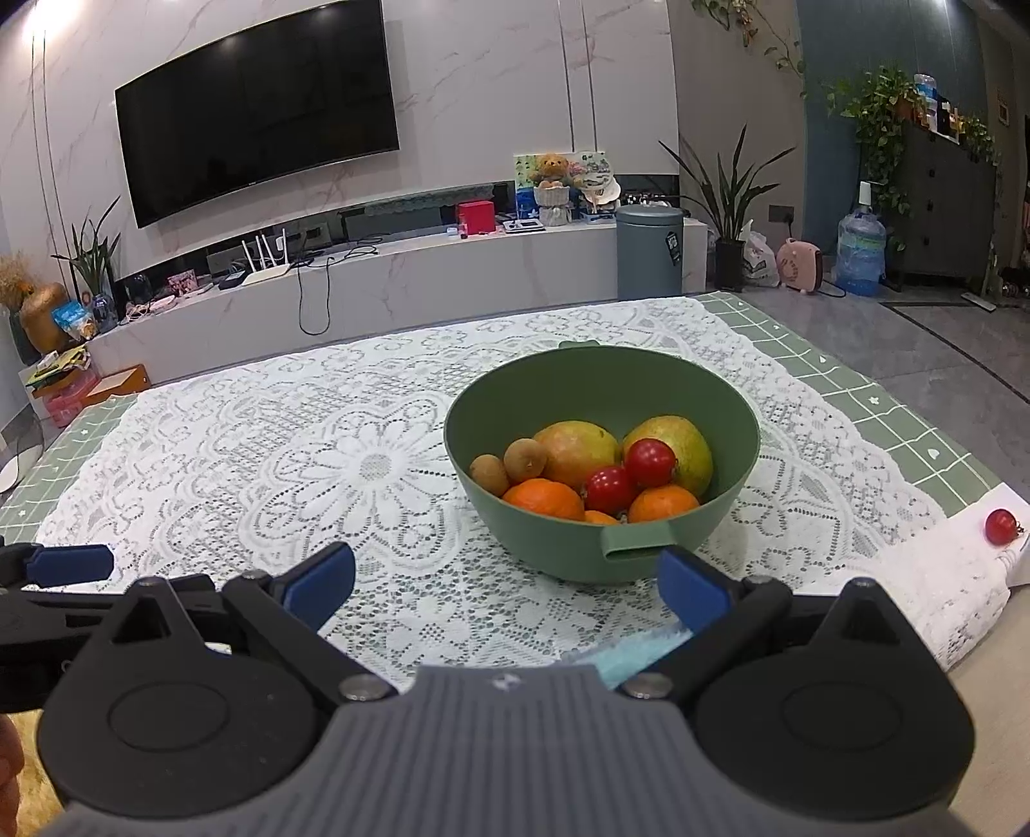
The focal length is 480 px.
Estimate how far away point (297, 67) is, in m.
1.327
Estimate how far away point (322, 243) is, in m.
1.840
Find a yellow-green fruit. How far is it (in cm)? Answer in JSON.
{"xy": [692, 451], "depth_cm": 29.5}
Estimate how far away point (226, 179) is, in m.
1.522
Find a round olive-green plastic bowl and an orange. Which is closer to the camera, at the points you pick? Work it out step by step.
Round olive-green plastic bowl: at (613, 387), depth ≈ 38.0 cm
Orange: at (538, 495), depth ≈ 25.7 cm
Comparison: 25.7 < 38.0
Closer: orange
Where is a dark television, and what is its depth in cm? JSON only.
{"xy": [288, 94], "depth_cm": 138.4}
